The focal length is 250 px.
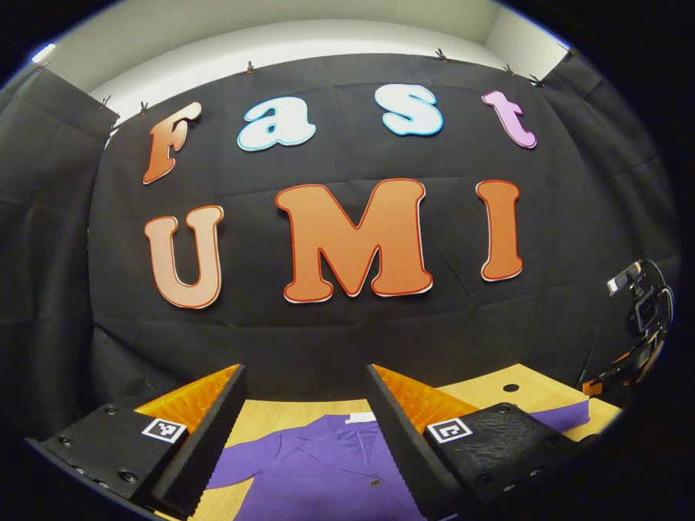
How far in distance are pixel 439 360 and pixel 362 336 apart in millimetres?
275

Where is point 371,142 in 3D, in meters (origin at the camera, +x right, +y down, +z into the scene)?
(0.079, -0.374, 0.627)

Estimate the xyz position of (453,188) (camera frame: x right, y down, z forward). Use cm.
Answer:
(30.3, -22.3, 62.4)

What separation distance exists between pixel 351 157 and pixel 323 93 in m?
0.30

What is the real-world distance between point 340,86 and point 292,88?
164 mm

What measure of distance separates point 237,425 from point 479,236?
924mm

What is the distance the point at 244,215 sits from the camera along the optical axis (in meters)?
0.62

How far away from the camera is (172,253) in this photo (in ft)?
2.07

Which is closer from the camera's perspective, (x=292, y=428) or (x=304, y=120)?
(x=292, y=428)

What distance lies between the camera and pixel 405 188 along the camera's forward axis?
0.61 metres

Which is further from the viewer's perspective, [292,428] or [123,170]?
[123,170]

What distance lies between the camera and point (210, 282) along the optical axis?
629 millimetres

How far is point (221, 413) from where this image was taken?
8.6cm

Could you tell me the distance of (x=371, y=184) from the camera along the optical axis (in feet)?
2.03

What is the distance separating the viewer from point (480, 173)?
62.6 centimetres

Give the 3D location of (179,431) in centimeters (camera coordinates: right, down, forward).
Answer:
(-5.8, 7.4, 5.5)

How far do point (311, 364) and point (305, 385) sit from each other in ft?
0.34

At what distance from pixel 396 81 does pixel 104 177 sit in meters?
1.26

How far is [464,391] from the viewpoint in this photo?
639 mm

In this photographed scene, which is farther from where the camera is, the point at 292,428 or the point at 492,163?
the point at 492,163

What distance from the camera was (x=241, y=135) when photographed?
633mm
